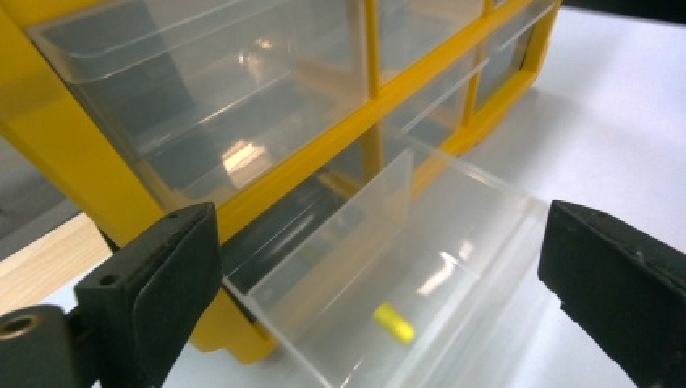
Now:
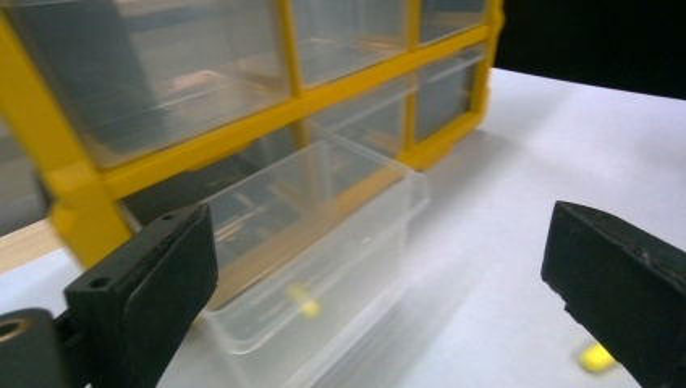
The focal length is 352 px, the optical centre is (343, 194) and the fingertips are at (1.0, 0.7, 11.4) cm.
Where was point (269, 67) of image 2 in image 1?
[340, 59]
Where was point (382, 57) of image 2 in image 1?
[457, 28]
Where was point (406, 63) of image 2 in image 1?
[480, 31]
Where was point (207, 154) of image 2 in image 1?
[291, 183]
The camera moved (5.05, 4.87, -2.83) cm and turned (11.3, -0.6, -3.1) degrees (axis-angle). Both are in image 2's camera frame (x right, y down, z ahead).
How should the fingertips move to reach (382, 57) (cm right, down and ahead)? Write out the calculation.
Match in image 1: (457, 28)
Lens distortion: small
With the camera's turn undone = (457, 28) rotated by (-11.3, 0.6, 3.1) degrees = (460, 112)
Parallax in x = 460 - 382 = 78 px
Pixels from centre = 460 - 343 = 117 px
Depth = (focal length · move right - pixels from centre · move ahead) / parallax = (352 · 5.05 - 117 · (-2.83)) / 78 = (1777.6 - (-331.11)) / 78 = 2108.71 / 78 = 27.0 cm
Right of the camera = (x - centre x) · depth / focal length = (382 - 343) · 27.0 / 352 = 3.0 cm
Down from the camera = (y - centre y) · depth / focal length = (57 - 194) · 27.0 / 352 = -10.5 cm
From the fingertips = (right, down, depth) - fingertips = (3.0, -10.5, 27.0) - (1.0, 0.7, 11.4) = (2.0, -11.2, 15.6) cm
Is that point where the fingertips would close? no
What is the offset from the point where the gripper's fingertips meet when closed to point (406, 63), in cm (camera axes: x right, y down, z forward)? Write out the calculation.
Match in image 1: (480, 31)
Lens distortion: small
With the camera's turn undone = (480, 31) rotated by (-11.3, 0.6, 3.1) degrees = (482, 116)
Parallax in x = 482 - 406 = 76 px
Pixels from centre = 482 - 343 = 139 px
Depth = (focal length · move right - pixels from centre · move ahead) / parallax = (352 · 5.05 - 139 · (-2.83)) / 76 = (1777.6 - (-393.37)) / 76 = 2170.97 / 76 = 28.6 cm
Right of the camera = (x - centre x) · depth / focal length = (406 - 343) · 28.6 / 352 = 5.1 cm
Down from the camera = (y - centre y) · depth / focal length = (63 - 194) · 28.6 / 352 = -10.6 cm
From the fingertips = (right, down, depth) - fingertips = (5.1, -10.6, 28.6) - (1.0, 0.7, 11.4) = (4.1, -11.3, 17.2) cm
Is that point where the fingertips would close? no
